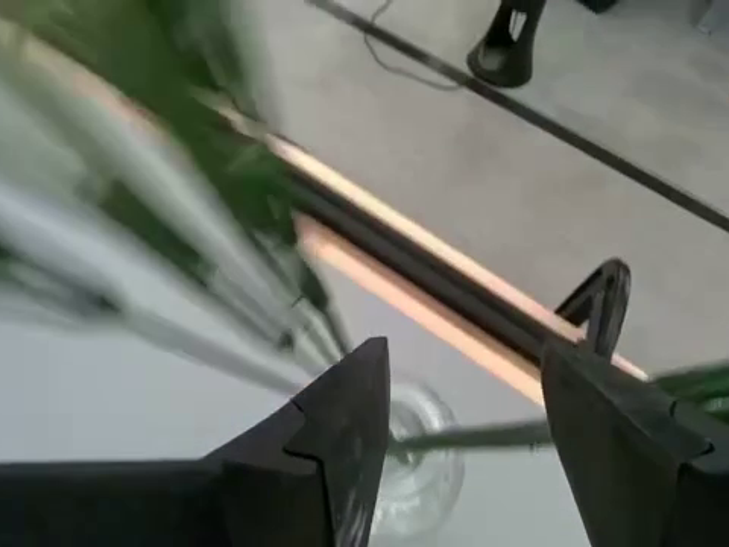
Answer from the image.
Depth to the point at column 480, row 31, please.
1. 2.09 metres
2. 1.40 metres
1.
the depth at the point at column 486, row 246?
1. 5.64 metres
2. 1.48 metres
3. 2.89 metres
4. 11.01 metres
2.
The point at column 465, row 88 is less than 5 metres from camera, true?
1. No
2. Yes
2.
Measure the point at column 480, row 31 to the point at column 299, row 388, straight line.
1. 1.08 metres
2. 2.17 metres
2.
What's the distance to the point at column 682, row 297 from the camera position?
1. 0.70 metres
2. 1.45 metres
2.
